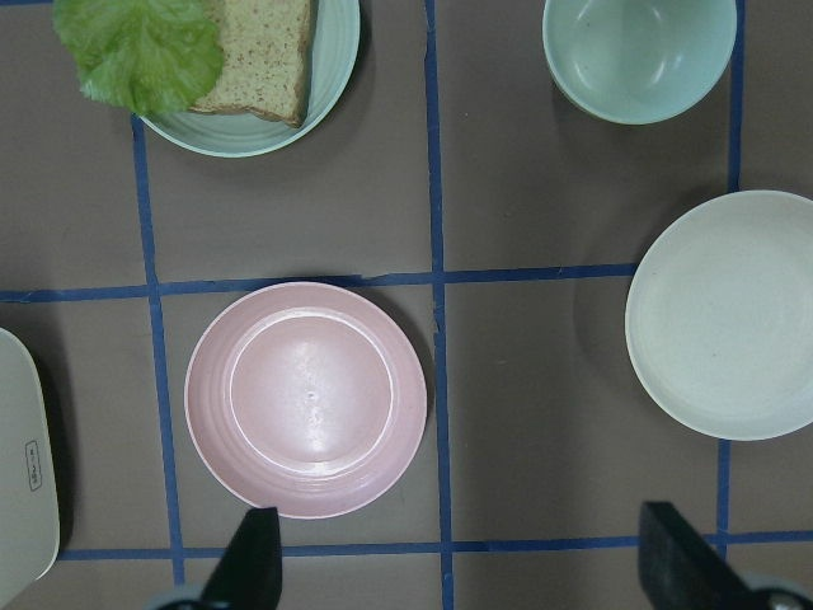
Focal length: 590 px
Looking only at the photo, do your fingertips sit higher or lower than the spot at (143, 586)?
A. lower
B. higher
B. higher

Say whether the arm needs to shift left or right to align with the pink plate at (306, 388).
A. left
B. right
A. left

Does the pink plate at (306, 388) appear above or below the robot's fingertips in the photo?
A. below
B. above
B. above

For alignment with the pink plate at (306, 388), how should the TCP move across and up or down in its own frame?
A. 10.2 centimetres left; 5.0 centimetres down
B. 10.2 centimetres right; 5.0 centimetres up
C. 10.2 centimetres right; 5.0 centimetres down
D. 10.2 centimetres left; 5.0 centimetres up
A. 10.2 centimetres left; 5.0 centimetres down

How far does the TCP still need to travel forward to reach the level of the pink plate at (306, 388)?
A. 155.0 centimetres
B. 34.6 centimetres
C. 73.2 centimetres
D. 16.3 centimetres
B. 34.6 centimetres

